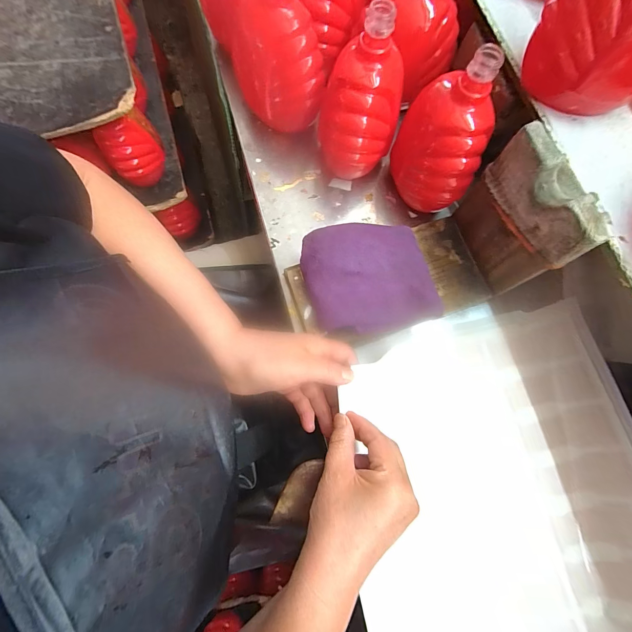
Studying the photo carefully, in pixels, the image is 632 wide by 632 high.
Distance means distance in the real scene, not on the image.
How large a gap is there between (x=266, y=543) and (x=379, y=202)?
1.546ft

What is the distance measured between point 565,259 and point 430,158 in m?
0.17

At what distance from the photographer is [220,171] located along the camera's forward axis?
1182 mm

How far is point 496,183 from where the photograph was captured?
314 millimetres

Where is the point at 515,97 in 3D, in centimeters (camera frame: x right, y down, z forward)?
(21.7, -23.8, 34.4)

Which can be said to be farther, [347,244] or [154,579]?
[347,244]

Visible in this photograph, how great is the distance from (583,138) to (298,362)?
35.1cm

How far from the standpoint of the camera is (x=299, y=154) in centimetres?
44.2

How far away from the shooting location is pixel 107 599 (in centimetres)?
15.5

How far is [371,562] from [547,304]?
0.34 meters

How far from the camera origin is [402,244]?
0.36 metres

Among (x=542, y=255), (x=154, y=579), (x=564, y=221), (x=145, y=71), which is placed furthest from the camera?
(x=145, y=71)

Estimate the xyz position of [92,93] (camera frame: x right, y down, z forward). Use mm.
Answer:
(-311, -310, 440)

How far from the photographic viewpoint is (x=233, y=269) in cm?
49.3

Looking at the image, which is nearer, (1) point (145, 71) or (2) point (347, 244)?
(2) point (347, 244)

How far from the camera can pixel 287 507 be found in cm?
27.2

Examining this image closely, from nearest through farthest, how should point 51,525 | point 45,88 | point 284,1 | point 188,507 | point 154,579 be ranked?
1. point 51,525
2. point 154,579
3. point 188,507
4. point 284,1
5. point 45,88

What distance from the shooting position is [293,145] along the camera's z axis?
449mm

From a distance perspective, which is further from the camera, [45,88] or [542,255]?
[45,88]

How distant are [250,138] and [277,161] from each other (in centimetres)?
5.7

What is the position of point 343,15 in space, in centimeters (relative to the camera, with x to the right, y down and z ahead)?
(3.5, -37.6, 39.5)

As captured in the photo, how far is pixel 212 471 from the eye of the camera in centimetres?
22.5

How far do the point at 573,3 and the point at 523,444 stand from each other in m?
0.41
